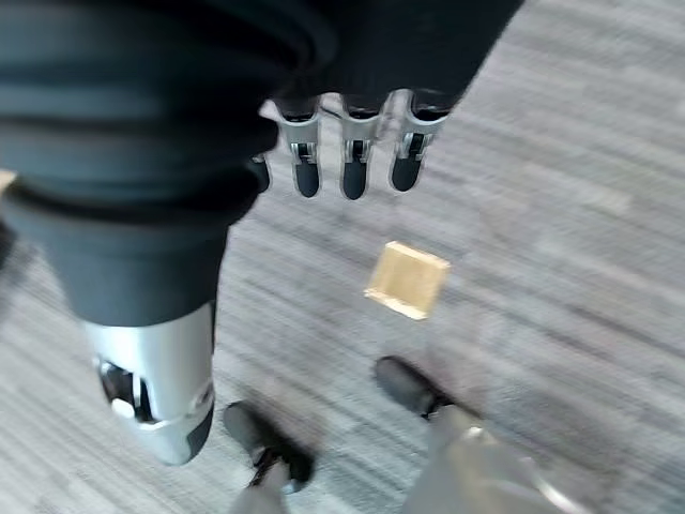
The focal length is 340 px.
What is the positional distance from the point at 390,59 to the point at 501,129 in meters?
0.63

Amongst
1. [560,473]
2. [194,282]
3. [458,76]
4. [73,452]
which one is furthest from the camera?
[73,452]

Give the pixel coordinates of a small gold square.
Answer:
(408, 281)

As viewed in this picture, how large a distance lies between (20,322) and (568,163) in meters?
1.09

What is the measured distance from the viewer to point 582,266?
0.53 m

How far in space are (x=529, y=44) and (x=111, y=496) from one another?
3.712ft

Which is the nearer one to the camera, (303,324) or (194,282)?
(194,282)

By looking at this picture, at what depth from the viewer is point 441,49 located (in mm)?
74

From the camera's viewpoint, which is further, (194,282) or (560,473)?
(560,473)

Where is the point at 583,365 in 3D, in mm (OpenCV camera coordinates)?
(397, 142, 520)

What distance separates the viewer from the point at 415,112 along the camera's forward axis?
0.436 feet

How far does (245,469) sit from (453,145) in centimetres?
68.3

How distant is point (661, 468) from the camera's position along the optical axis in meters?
0.48

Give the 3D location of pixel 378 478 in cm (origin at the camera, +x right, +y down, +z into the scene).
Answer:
(8.7, 34.2, 56.4)

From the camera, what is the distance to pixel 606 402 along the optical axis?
1.667ft

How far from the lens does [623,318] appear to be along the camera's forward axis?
0.52 meters

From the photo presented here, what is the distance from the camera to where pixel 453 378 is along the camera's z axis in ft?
1.83

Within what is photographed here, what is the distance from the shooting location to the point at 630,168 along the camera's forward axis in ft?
1.75
